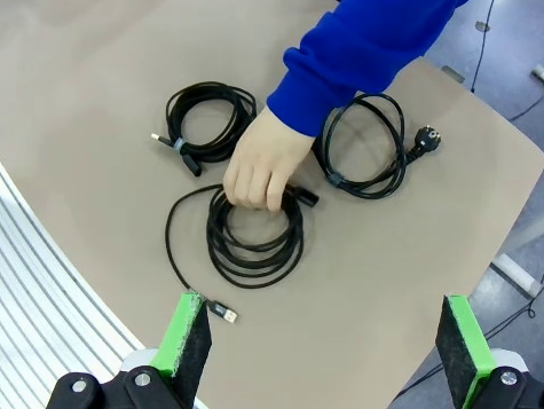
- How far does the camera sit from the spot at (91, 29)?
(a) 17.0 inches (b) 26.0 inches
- b
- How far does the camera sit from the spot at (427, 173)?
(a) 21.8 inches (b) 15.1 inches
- a
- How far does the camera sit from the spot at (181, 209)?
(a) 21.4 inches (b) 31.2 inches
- a
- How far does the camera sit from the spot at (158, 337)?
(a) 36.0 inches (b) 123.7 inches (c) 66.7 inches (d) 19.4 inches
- d
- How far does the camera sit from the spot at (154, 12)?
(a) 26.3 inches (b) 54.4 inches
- a
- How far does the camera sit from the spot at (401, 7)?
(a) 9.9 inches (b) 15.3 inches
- b
